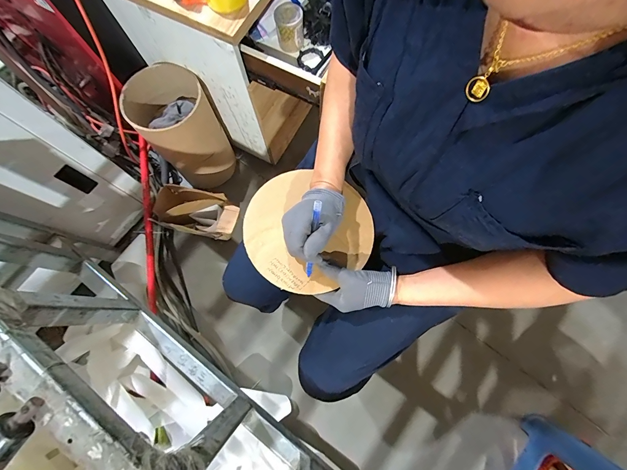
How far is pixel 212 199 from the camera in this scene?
3.006 ft

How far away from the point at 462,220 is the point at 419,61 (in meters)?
0.146

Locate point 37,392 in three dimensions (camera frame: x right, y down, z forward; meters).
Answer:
(-0.308, 0.176, 0.335)

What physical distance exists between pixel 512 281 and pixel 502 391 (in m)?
0.791

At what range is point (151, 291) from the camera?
0.911 metres

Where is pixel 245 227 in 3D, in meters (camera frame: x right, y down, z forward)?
(-0.102, -0.012, 0.448)

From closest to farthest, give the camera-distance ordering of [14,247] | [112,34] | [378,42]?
[378,42] < [14,247] < [112,34]

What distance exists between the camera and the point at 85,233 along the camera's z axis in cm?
89.9

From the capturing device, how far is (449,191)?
0.926 ft

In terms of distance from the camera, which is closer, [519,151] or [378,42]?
[519,151]

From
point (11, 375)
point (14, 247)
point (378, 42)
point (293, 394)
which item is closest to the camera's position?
point (378, 42)

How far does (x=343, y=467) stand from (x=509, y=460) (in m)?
0.486

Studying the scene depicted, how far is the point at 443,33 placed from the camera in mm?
220

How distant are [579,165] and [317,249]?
256mm

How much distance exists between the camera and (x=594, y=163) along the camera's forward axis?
195 millimetres

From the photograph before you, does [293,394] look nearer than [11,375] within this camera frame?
No

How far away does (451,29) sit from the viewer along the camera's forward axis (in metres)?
0.215

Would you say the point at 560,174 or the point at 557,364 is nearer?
the point at 560,174

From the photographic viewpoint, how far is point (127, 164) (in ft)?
3.574

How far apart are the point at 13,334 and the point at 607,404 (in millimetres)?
1433

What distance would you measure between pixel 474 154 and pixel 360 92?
5.07 inches

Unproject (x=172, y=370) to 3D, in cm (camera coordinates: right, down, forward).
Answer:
(-41.1, 39.5, 87.3)

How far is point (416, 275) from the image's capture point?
1.410 ft
